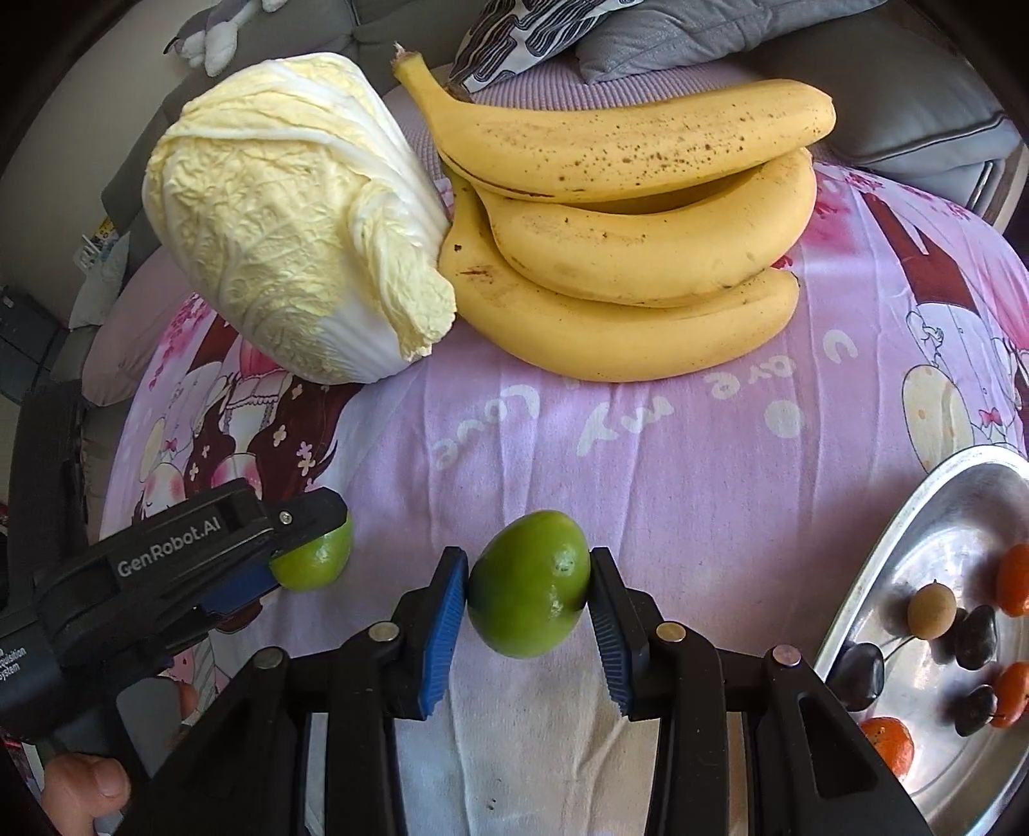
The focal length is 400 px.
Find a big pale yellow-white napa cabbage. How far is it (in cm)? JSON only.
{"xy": [298, 210], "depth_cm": 8.6}
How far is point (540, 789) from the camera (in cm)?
12.1
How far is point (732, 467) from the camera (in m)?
0.144
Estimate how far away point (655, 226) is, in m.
0.123
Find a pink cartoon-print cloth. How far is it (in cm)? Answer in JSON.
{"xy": [741, 489], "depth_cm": 14.0}
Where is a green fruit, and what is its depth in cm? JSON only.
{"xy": [530, 579], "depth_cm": 10.3}
